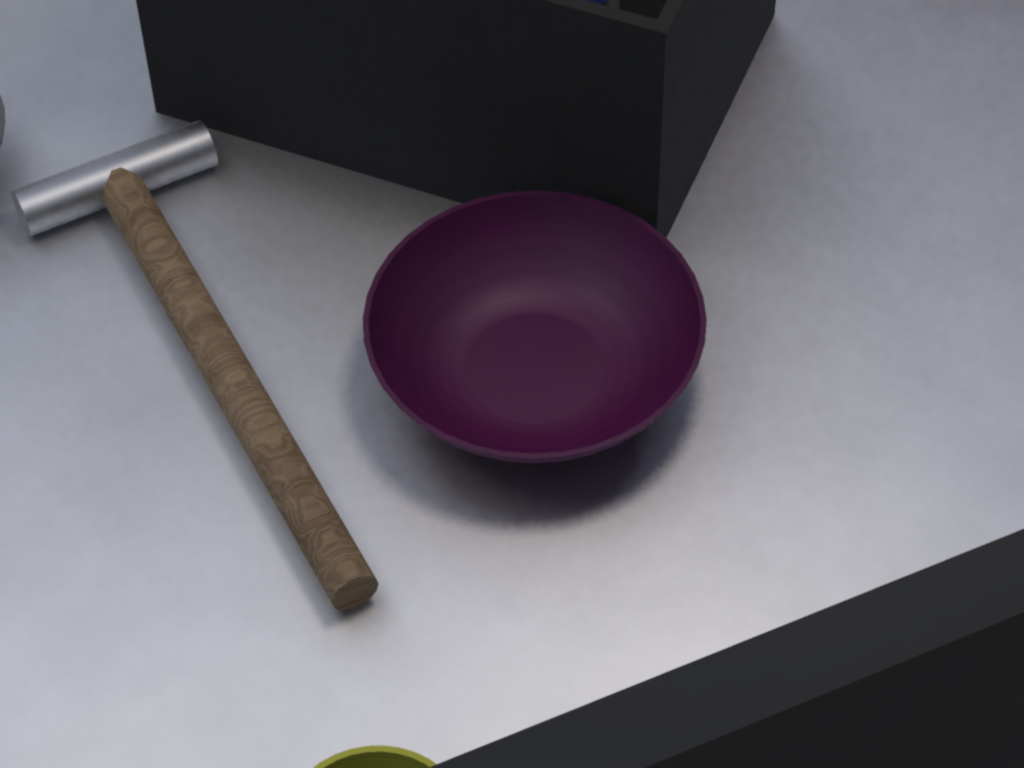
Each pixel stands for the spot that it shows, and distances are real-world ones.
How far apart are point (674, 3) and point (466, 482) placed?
0.851 feet

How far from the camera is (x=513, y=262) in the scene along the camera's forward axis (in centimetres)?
136.4

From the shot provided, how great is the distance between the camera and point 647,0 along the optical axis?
4.921 feet

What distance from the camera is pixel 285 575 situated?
126.4 centimetres

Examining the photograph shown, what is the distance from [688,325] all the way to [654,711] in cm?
74.4

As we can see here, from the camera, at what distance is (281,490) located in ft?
4.16

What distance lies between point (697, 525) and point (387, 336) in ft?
0.61

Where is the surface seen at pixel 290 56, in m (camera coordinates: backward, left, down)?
(-1.372, 0.118, -0.174)

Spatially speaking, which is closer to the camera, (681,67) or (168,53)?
(681,67)

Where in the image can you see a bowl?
(534, 325)

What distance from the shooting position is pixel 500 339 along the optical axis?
134.7cm

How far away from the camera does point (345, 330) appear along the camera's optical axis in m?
1.36

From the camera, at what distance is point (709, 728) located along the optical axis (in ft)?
1.89

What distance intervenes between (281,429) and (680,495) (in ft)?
0.66

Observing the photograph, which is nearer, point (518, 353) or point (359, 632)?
point (359, 632)

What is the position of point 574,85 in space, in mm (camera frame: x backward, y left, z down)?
(-1302, -32, -151)

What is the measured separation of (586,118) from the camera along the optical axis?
1318 mm

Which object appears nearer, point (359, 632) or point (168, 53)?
point (359, 632)
